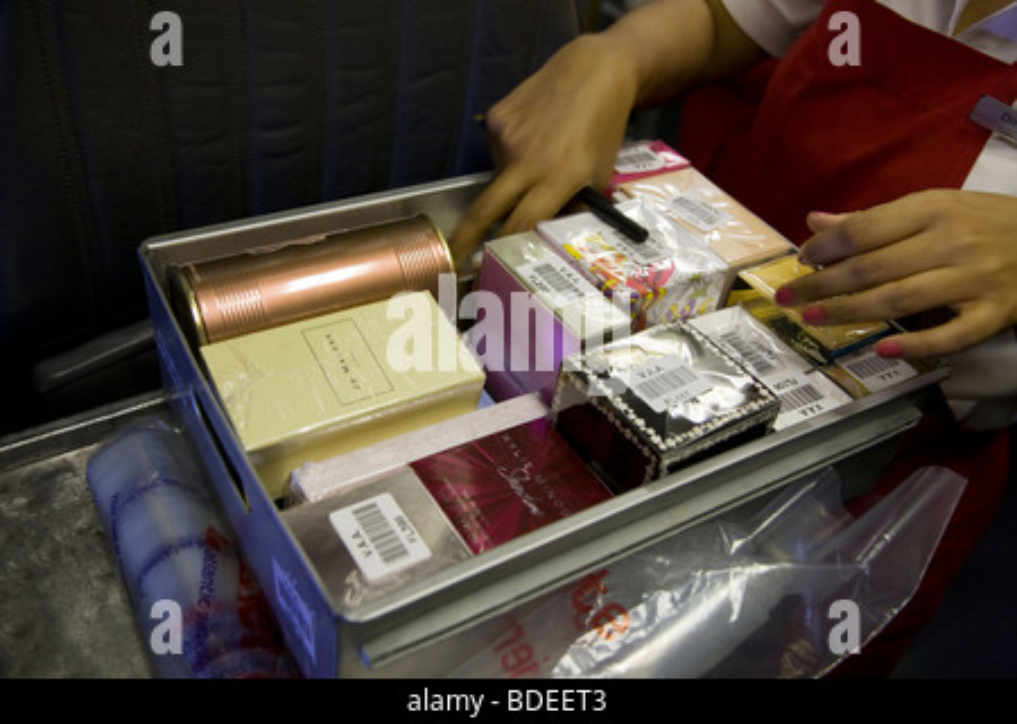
- Report the longest visible dimension of the rose gold metal tin near (x=308, y=277). Measure in cm. A rough figure will do. Reply in plain English.
- Looks like 16 cm.
- With the gripper opened to 18 cm, will the shiny metallic packet fit between the fingers?
- yes
- Please tell me whether the duty free trolley tray or the rose gold metal tin near (x=308, y=277) is farther from the camera. Reply in plain English.
- The farther one is the rose gold metal tin.
- Report the longest visible dimension of the duty free trolley tray. Measure in cm. A rough figure will do. Reply in plain English.
- Estimated 35 cm.
- Can u tell how long the cream colored box near (x=342, y=381) is
Measure in cm. A rough figure will do. Reply in plain English.
- Around 13 cm, longest side.
- How distant is the shiny metallic packet near (x=658, y=403) from the pink box near (x=509, y=483)? Measure in cm. A rough figure will do. Reply in plain English.
- Straight line: 9 cm.
